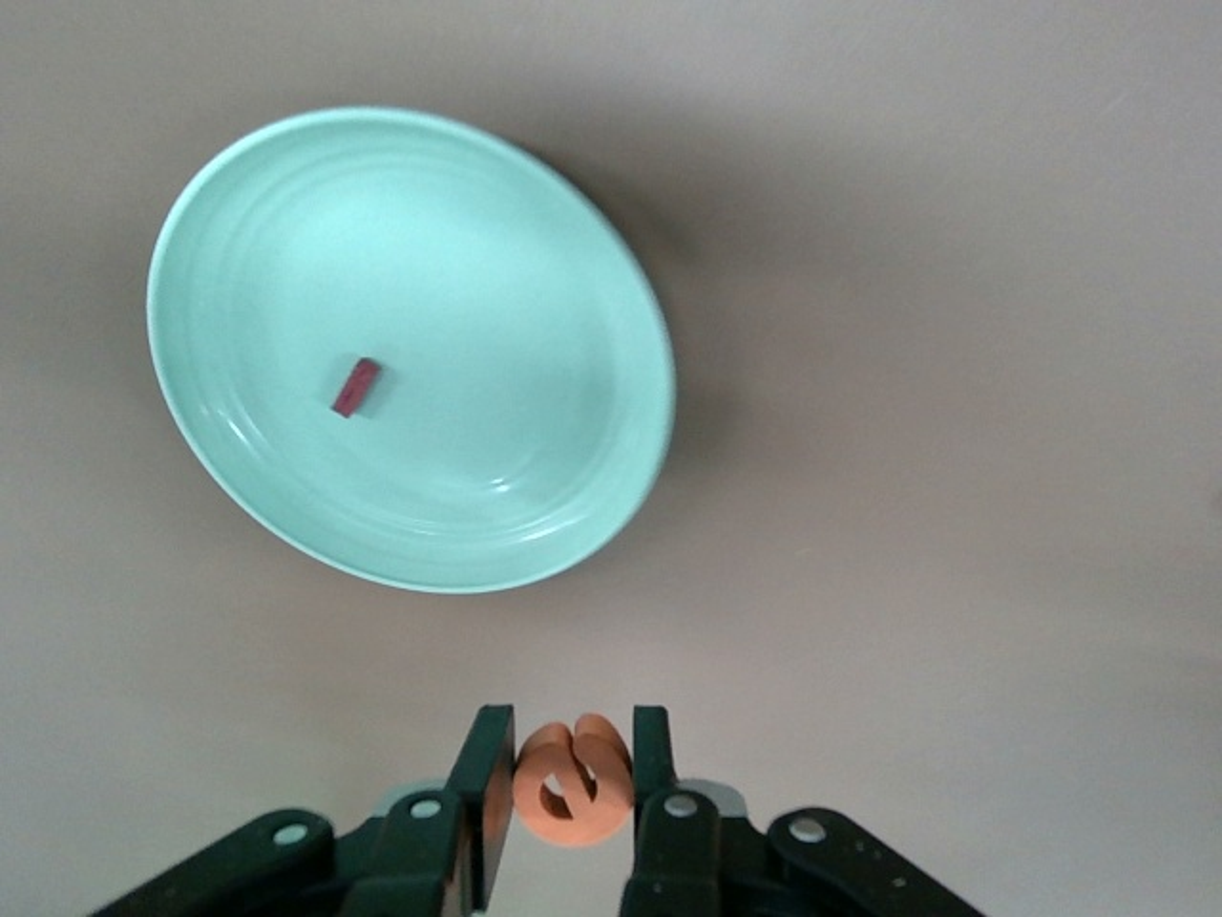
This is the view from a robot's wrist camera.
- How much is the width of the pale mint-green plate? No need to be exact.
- 194mm
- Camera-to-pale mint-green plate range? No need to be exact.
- 269mm
